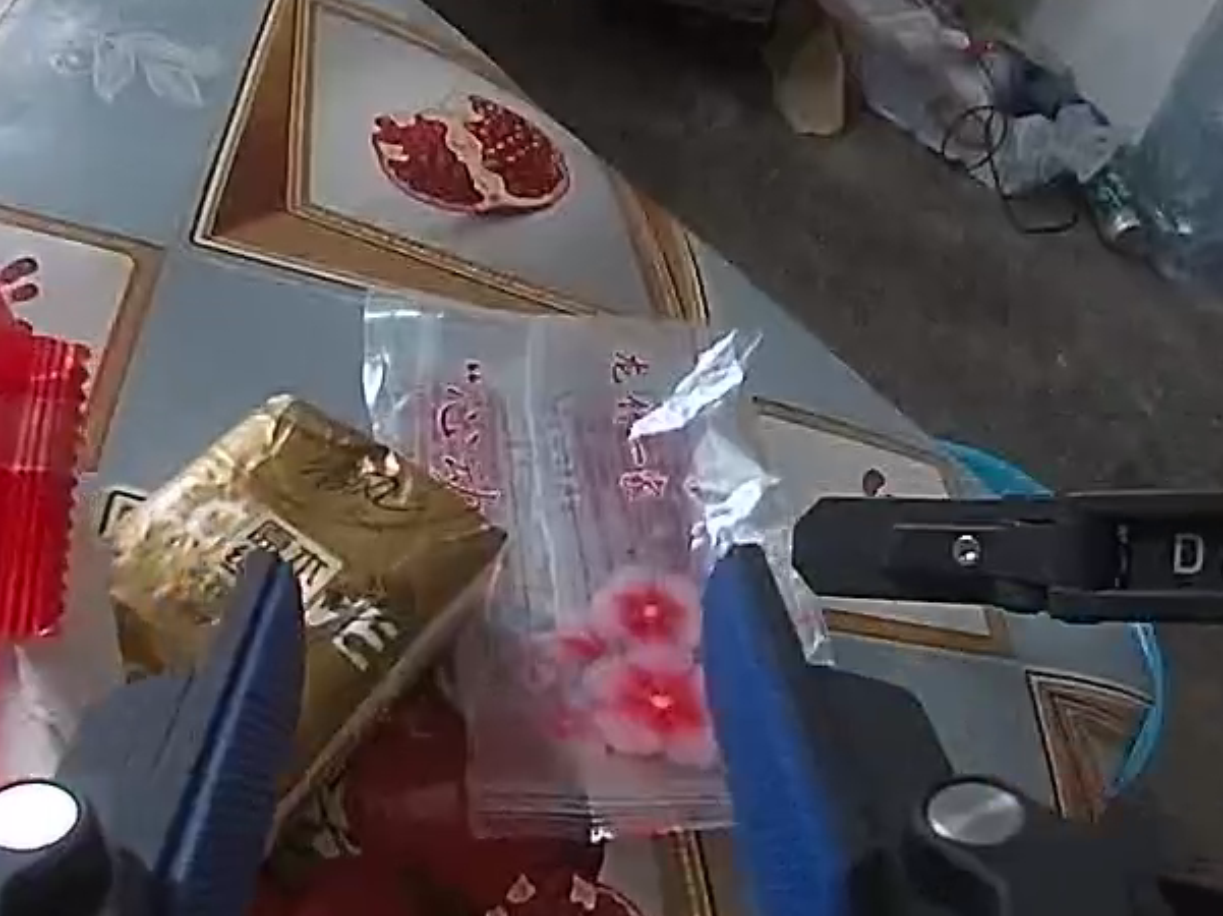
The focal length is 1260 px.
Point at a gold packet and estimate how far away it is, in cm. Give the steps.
Pixel: (385, 548)
Edge pixels: (184, 468), (405, 685)
Apparent span = sqrt((405 - 184)^2 + (685 - 468)^2) = 310 px
True span ≈ 5.4 cm
Depth = focal length * true span / apparent span = 1260 * 5.4 / 310 = 21.9 cm
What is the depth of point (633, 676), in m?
0.242
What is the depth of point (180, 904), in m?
0.074
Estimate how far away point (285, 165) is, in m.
0.327
